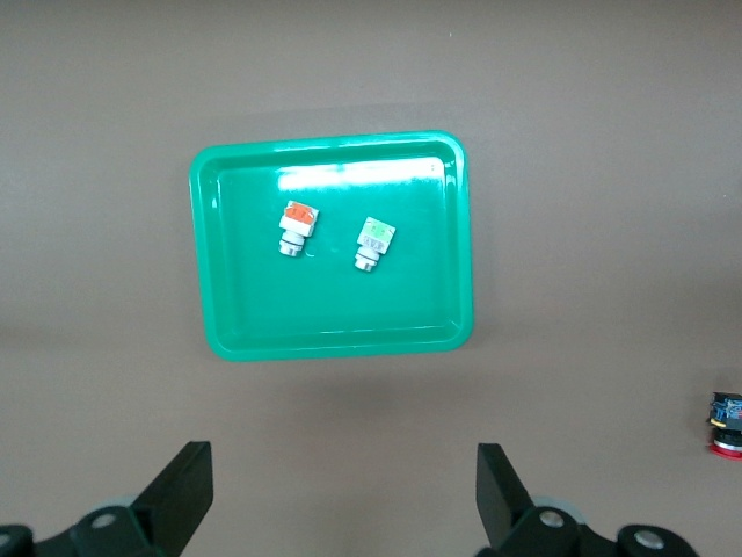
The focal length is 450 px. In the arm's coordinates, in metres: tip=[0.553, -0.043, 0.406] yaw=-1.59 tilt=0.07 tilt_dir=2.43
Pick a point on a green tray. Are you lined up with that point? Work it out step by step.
Green tray: pixel (274, 306)
Spot straight below the gripper: (380, 286)
Offset right in the picture ≈ -0.138 m
Offset up in the picture ≈ -0.023 m
Picture right, in the arm's axes = (cos(yaw), sin(yaw)) = (cos(-1.59), sin(-1.59)) = (-0.019, -1.000)
Picture up, in the arm's axes = (-sin(yaw), cos(yaw)) = (1.000, -0.019)
Move = offset right · picture right + offset up · picture up = -0.138 · (-0.019, -1.000) + (-0.023) · (1.000, -0.019) = (-0.020, 0.138) m
Goal = tip + move = (0.553, -0.043) + (-0.020, 0.138) = (0.533, 0.095) m
Length of the move = √((-0.020)² + 0.138²) = 0.139 m
Lined up (within 0.02 m)? 0.139 ≥ 0.02, so no
